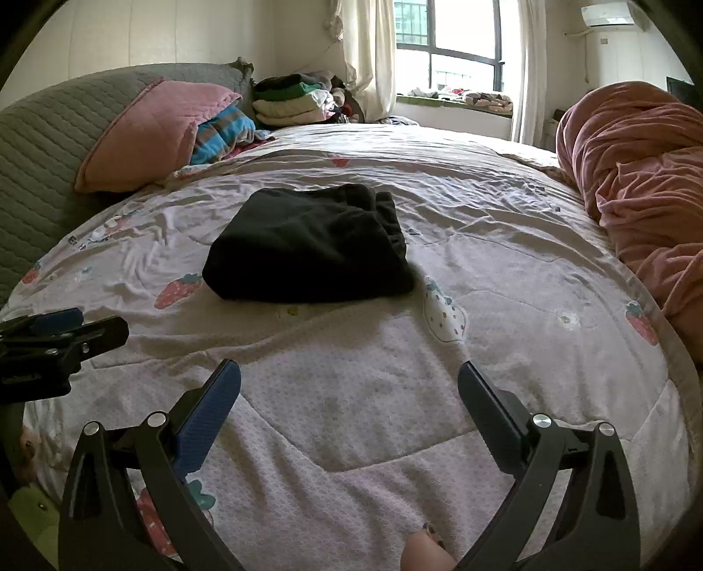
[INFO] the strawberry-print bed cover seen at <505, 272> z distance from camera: 10.9 inches
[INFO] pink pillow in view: yes
